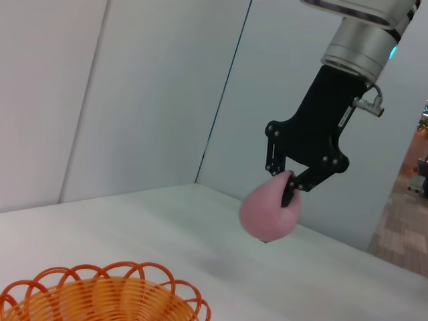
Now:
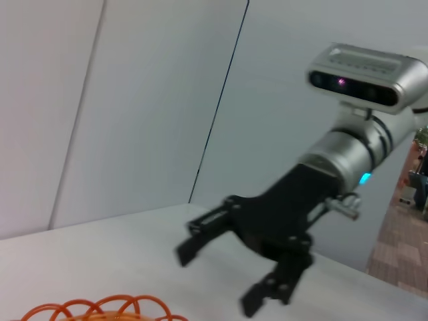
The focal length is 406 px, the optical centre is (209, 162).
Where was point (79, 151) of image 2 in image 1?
[88, 127]
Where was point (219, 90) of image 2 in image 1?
[226, 71]
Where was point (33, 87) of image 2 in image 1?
[43, 62]
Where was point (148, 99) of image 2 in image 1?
[156, 79]
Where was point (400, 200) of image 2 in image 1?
[409, 188]
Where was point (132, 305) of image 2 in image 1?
[137, 271]
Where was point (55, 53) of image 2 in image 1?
[65, 30]
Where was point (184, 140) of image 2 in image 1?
[191, 120]
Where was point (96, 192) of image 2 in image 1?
[104, 168]
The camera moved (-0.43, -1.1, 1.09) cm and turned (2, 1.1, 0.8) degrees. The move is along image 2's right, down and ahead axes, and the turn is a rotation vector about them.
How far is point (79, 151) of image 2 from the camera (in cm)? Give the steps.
In image 1: (88, 127)
Lens distortion: small
Corrected for the turn = (88, 127) rotated by (-2, -1.1, -0.8) degrees = (79, 143)
Disparity in y = 143 - 151 = -8 px, too small to triangulate
Depth by eye ≈ 55.2 cm
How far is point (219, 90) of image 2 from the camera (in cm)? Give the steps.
In image 1: (226, 71)
Lens distortion: small
Corrected for the turn = (226, 71) rotated by (-2, -1.1, -0.8) degrees = (217, 86)
Disparity in y = 86 - 90 = -4 px, too small to triangulate
Depth by eye ≈ 85.2 cm
